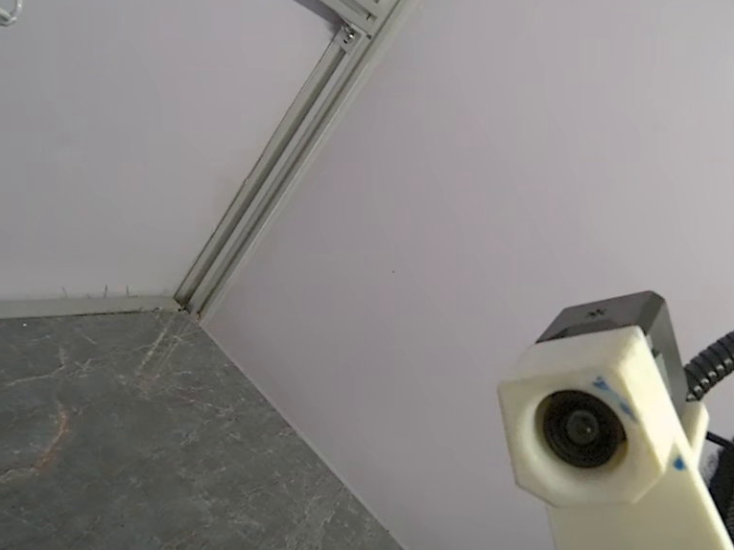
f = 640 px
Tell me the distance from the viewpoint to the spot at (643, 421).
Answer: 12.2 cm
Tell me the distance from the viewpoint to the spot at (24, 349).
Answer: 65.0 cm
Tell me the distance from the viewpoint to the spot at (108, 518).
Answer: 54.8 cm
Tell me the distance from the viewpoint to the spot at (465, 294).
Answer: 72.4 cm
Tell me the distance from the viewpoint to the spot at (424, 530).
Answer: 71.9 cm
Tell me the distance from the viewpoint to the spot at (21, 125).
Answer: 61.7 cm
